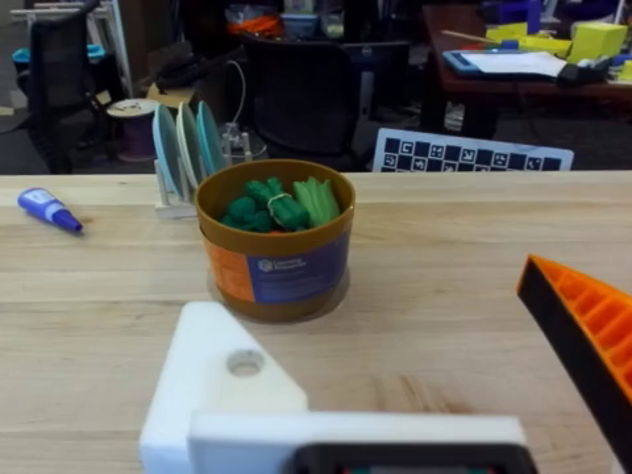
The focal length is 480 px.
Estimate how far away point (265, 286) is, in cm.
39.5
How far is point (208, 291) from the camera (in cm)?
46.0
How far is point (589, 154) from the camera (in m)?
2.821
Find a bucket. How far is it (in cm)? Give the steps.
Position in the image: (278, 270)
Opposite edges: (204, 240), (348, 240)
Span in the image = 348 − 204 = 144 px
Real span ≈ 12.0 cm
Distance from the camera = focal length × real span / span in the image = 480 × 12.0 / 144 = 40.0 cm
